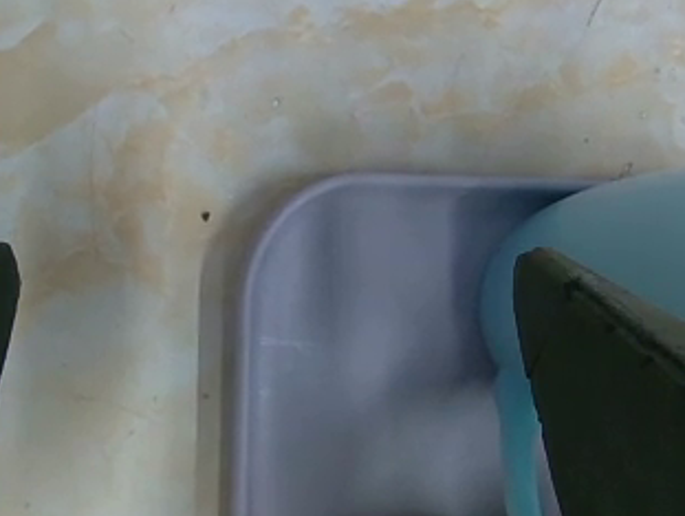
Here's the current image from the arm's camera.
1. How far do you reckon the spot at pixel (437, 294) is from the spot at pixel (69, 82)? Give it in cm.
Roughly 12 cm.
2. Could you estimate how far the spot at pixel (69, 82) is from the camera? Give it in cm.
Roughly 21 cm.
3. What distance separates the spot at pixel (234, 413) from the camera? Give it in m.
Roughly 0.23 m.
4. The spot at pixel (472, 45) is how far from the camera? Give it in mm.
Roughly 260 mm.
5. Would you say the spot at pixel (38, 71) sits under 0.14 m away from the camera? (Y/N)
N.
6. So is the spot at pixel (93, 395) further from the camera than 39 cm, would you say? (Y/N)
N.
